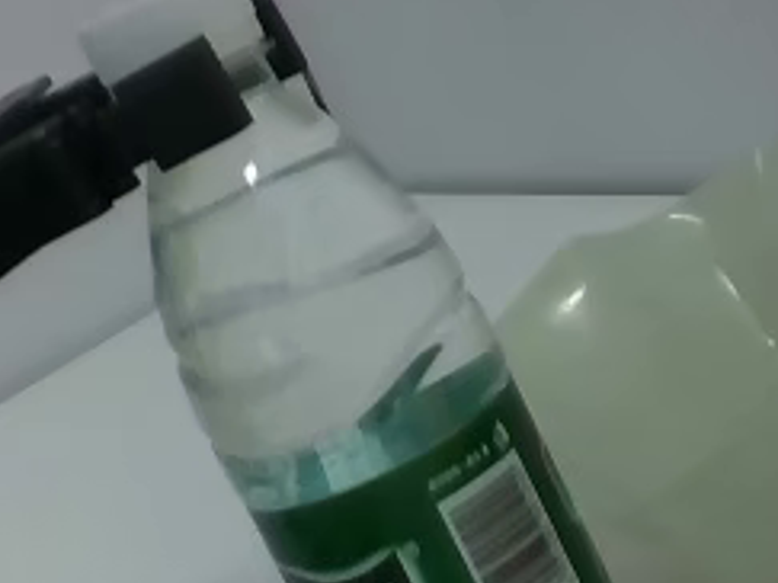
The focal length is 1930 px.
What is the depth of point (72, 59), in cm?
93.5
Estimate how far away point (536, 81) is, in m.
0.83
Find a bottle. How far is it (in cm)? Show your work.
Pixel: (363, 418)
Endpoints: (231, 477), (498, 344)
Apparent size = √((498 − 231)² + (477 − 344)²) = 298 px
True size ≈ 5.6 cm
Distance from the camera = focal length × true size ÷ apparent size = 1930 × 5.6 ÷ 298 = 36.3 cm
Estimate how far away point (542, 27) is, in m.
0.81
